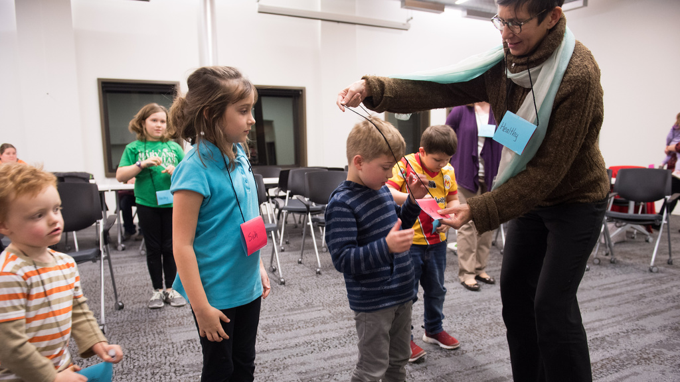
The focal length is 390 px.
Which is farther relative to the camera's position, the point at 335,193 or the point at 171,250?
the point at 171,250

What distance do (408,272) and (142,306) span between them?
2264 millimetres

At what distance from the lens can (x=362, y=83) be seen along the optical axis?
1299 millimetres

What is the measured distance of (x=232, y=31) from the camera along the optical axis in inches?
257

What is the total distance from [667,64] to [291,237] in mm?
6816

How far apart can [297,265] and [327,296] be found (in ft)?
3.07

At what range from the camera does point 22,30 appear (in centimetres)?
541

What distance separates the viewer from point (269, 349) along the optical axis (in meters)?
2.11

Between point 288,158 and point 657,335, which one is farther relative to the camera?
point 288,158

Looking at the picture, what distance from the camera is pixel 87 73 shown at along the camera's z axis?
19.1 feet

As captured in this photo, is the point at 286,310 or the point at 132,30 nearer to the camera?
the point at 286,310

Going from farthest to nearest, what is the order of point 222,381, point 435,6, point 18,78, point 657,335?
point 435,6 → point 18,78 → point 657,335 → point 222,381

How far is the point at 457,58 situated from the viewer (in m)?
8.09

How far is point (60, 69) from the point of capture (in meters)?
5.59

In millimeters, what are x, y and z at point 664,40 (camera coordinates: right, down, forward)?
(5419, -2513, 6473)

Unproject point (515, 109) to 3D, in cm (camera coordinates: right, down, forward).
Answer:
(55, -26, 121)

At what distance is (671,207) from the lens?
392 centimetres

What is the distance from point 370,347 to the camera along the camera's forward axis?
1.25 m

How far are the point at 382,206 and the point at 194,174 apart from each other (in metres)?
0.60

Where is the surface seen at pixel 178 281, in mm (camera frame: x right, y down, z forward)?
(-468, 263, 1125)

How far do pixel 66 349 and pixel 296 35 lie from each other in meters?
6.73

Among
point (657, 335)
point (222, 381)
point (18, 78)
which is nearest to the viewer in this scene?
point (222, 381)

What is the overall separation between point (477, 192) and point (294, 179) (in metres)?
2.12
